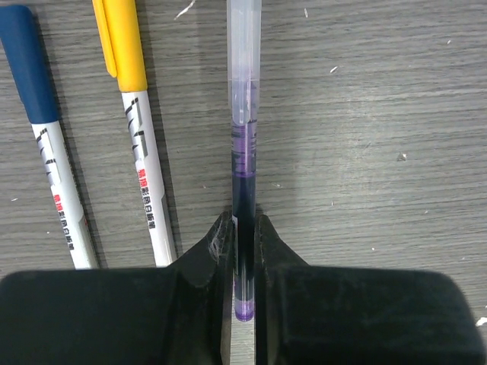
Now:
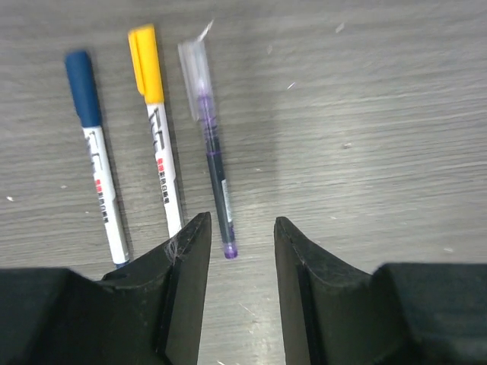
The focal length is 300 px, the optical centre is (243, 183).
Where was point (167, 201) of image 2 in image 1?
[153, 225]
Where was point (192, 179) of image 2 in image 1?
[188, 195]
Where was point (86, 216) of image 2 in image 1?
[47, 237]
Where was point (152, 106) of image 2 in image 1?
[129, 94]
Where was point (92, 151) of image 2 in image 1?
[46, 157]
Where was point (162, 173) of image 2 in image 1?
[145, 190]
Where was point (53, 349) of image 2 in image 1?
on the gripper
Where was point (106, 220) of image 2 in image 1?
[71, 246]
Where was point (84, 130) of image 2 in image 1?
[33, 127]
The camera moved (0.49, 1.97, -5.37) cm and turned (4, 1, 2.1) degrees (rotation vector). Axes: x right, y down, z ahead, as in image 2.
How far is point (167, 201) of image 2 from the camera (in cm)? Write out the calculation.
Same point in image 1: (153, 225)
Lens distortion: small
Without the rotation = (153, 225) rotated by (-4, -1, -2.1) degrees = (148, 250)
Shift in y = 250 - 201 = 49 px
Pixels from centre = 250 - 183 = 67 px
Depth = (focal length * move down - pixels from centre * move ahead) / shift = (300 * 1.97 - 67 * (-5.37)) / 49 = (591 - (-359.79)) / 49 = 950.79 / 49 = 19.4 cm
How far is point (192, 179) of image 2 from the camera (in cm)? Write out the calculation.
Same point in image 1: (188, 195)
Lens distortion: small
Without the rotation = (188, 195) rotated by (-4, -1, -2.1) degrees = (183, 218)
Shift in y = 218 - 179 = 39 px
Pixels from centre = 218 - 183 = 35 px
Depth = (focal length * move down - pixels from centre * move ahead) / shift = (300 * 1.97 - 35 * (-5.37)) / 39 = (591 - (-187.95)) / 39 = 778.95 / 39 = 20.0 cm
